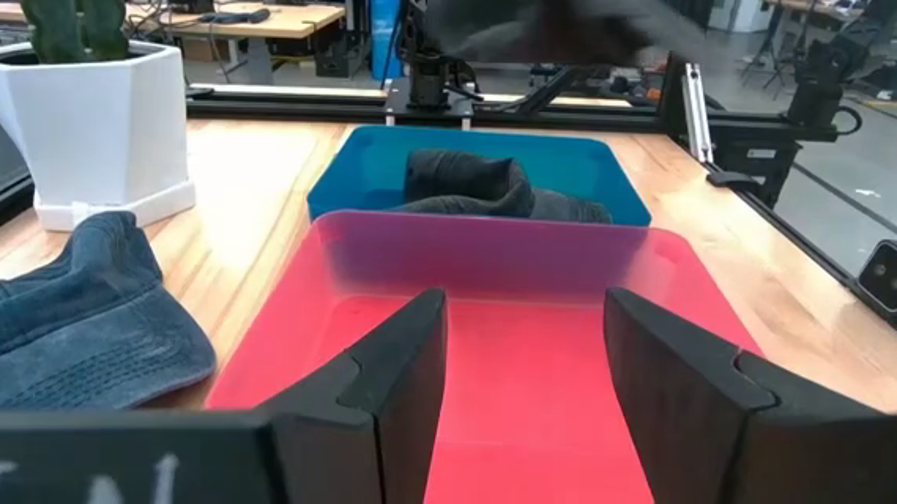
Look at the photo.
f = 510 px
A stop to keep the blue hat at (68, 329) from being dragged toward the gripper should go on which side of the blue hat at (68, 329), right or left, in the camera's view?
Right
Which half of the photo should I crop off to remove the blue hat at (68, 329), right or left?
Left
